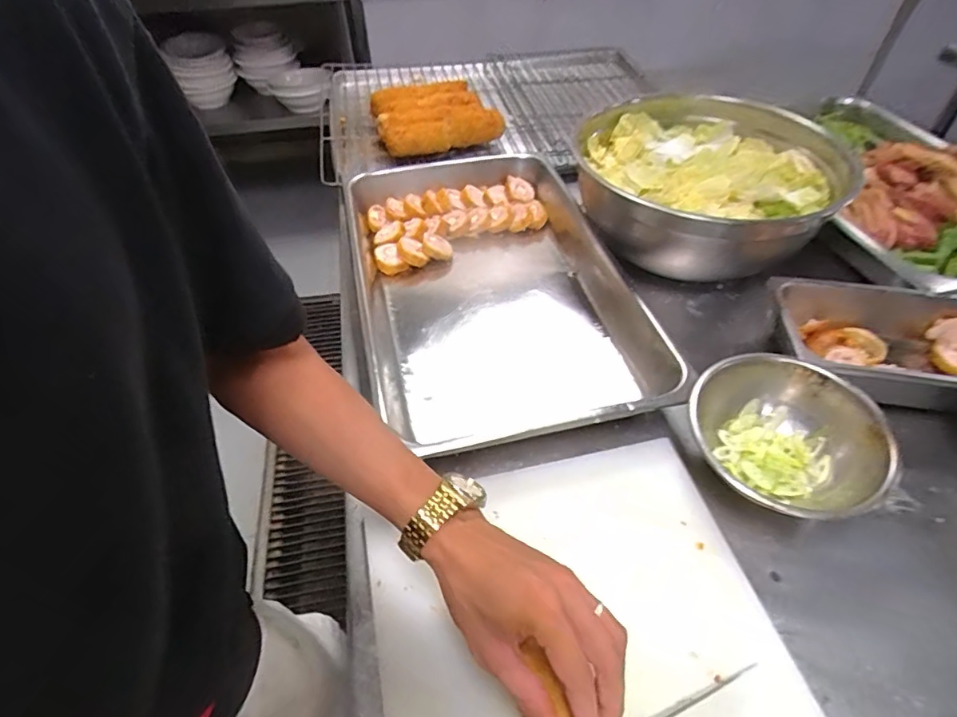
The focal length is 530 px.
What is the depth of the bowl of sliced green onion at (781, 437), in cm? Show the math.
Endpoints: (690, 396), (899, 480)
Actual size ≈ 21.5 cm
Size in pixels = √((899 - 690)² + (480 - 396)²) = 225 px
Depth = focal length · actual size / size in pixels = 530 · 21.5 / 225 = 50.6 cm
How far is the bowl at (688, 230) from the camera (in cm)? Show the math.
Endpoints: (578, 183), (862, 183)
Actual size ≈ 40.0 cm
Size in pixels = 862 - 578 = 284 px
Depth = focal length · actual size / size in pixels = 530 · 40.0 / 284 = 74.6 cm
